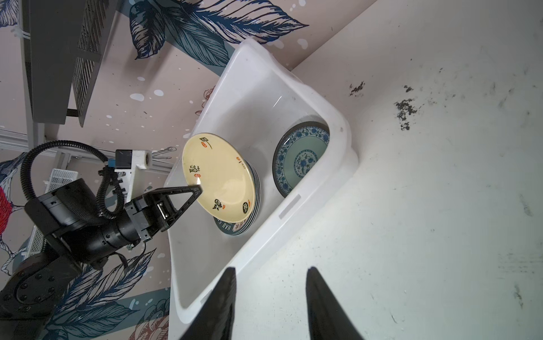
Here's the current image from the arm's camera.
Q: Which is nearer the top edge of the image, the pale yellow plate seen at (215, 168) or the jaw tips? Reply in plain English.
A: The pale yellow plate seen at (215, 168) is closer to the top edge than the jaw tips.
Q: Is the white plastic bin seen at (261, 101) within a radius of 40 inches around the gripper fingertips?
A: yes
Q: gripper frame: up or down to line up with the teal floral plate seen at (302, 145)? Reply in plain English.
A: For pointing at the teal floral plate seen at (302, 145), the required vertical shift in the tool frame is down.
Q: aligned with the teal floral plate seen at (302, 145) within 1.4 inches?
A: no
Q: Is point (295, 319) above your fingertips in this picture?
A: No.
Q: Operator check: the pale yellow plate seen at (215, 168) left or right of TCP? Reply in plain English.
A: Easy: left.
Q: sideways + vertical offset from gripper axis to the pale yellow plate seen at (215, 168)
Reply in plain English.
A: It's 3.6 inches to the left and 2.4 inches down.
